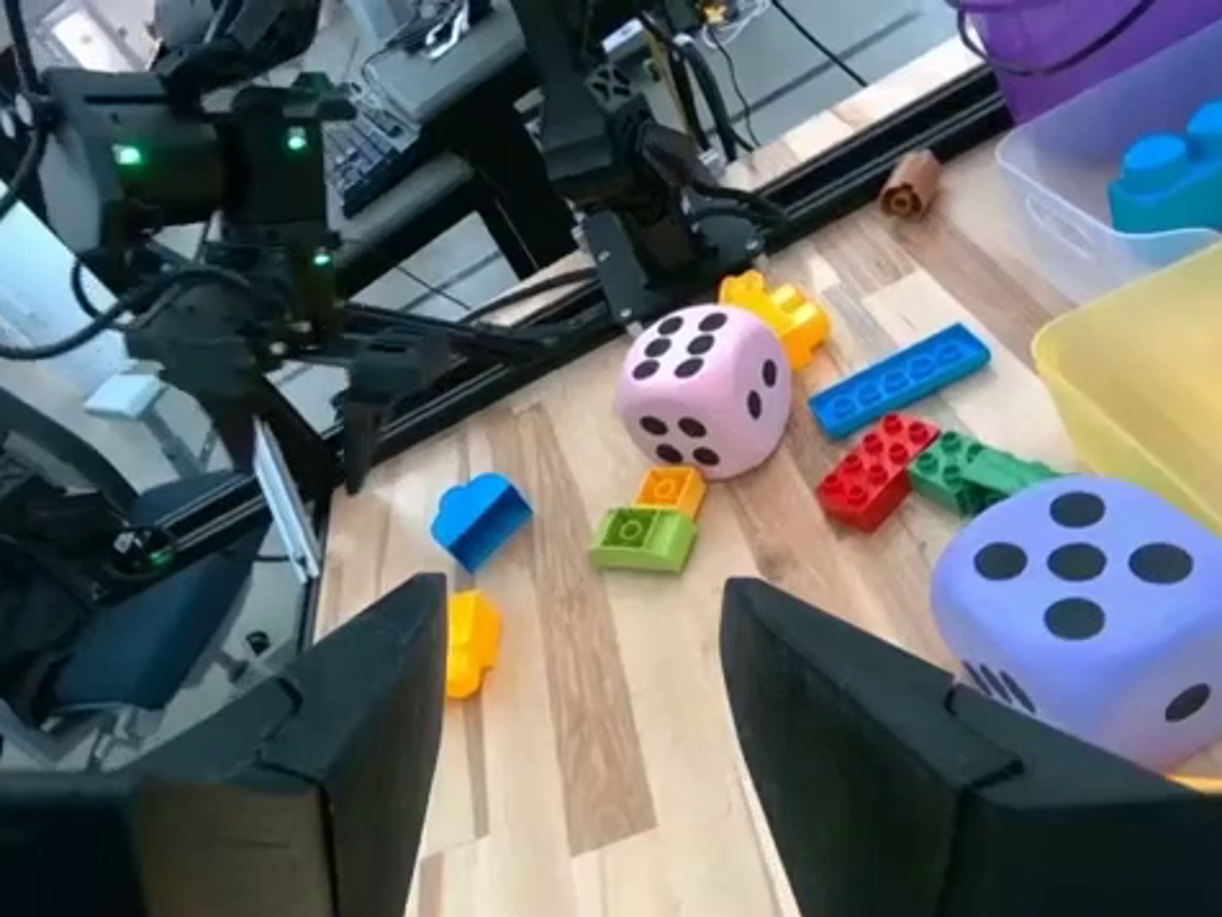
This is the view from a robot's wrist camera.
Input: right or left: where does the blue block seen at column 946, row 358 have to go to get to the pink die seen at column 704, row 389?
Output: left
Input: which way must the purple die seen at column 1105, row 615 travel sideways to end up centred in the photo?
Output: left
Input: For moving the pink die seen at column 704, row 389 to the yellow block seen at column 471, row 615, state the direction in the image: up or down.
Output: down
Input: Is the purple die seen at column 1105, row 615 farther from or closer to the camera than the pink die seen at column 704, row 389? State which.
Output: closer
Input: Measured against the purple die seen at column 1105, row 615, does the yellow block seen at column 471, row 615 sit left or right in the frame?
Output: left
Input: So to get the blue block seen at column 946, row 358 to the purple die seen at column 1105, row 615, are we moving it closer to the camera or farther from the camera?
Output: closer
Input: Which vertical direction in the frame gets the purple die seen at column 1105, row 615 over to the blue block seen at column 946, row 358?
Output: up
